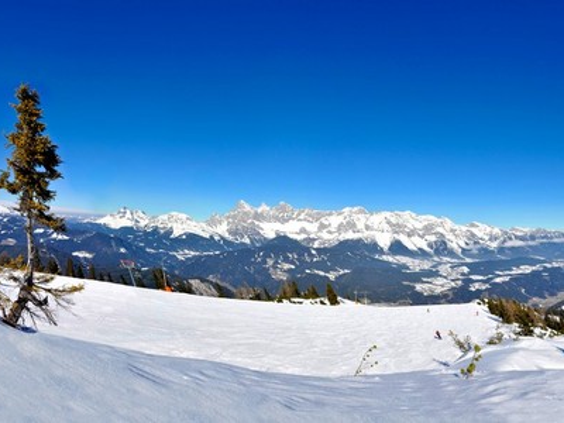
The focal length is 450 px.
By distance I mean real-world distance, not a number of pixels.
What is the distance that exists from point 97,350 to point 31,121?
12431 millimetres

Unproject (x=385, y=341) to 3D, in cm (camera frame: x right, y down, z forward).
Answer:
(749, 934, 3176)

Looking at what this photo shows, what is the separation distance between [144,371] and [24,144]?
43.3 ft

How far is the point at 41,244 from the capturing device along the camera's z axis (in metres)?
16.8

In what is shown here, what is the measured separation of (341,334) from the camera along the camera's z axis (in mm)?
34616

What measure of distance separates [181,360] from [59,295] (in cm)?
796

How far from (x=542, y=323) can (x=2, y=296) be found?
8140cm

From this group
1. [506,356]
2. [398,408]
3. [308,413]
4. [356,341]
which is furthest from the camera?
[356,341]

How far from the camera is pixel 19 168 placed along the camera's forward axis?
17891 mm

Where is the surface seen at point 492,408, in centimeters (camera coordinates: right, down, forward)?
(358, 335, 728)

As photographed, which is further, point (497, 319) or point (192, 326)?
point (497, 319)

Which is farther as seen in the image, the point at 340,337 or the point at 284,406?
the point at 340,337

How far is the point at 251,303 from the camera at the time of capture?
52.0 metres

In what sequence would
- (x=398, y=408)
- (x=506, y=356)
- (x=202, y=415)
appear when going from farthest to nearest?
(x=506, y=356) > (x=398, y=408) > (x=202, y=415)

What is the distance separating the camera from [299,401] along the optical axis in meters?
7.57

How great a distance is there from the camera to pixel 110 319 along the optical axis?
31652 millimetres

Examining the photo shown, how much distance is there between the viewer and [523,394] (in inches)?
310

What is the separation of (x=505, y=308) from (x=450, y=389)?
227ft

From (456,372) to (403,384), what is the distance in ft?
7.60

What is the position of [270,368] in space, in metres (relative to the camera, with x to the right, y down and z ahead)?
(-0.46, 7.52, 22.03)

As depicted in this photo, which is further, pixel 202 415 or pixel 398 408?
pixel 398 408

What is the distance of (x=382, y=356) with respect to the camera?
87.6ft

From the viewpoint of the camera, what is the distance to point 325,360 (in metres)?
24.6
